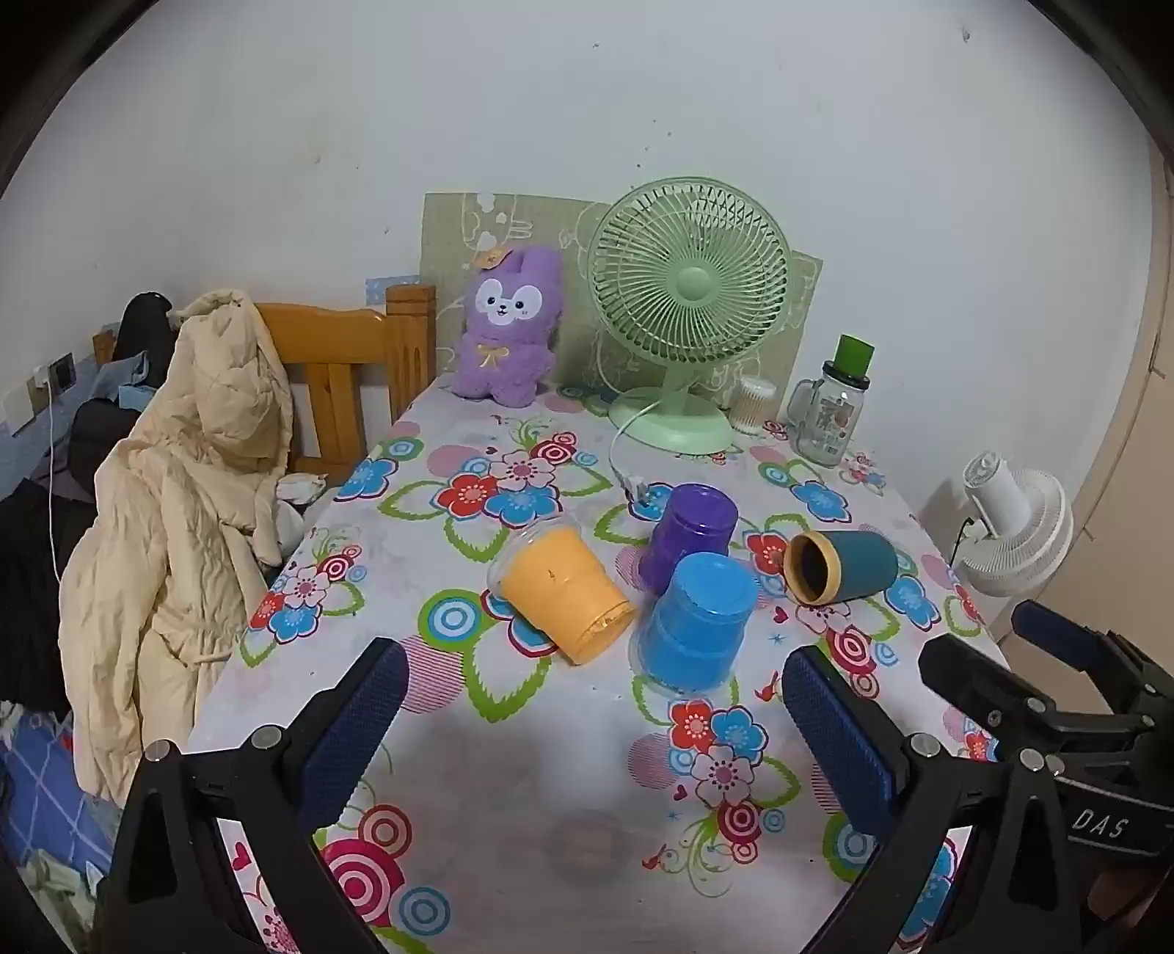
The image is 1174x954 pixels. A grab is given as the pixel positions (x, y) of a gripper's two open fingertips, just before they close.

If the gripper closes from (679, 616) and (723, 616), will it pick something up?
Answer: No

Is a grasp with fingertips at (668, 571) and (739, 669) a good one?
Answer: Yes

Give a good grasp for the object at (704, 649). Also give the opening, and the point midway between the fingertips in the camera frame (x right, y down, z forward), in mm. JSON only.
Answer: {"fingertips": [[643, 593], [757, 645]], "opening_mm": 80, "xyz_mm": [68, 67, 270]}

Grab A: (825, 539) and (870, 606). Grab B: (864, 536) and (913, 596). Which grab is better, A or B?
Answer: A

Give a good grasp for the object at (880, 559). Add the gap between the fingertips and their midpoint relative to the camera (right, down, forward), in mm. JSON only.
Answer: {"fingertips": [[787, 539], [842, 602]], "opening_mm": 85, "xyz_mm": [197, 51, 360]}

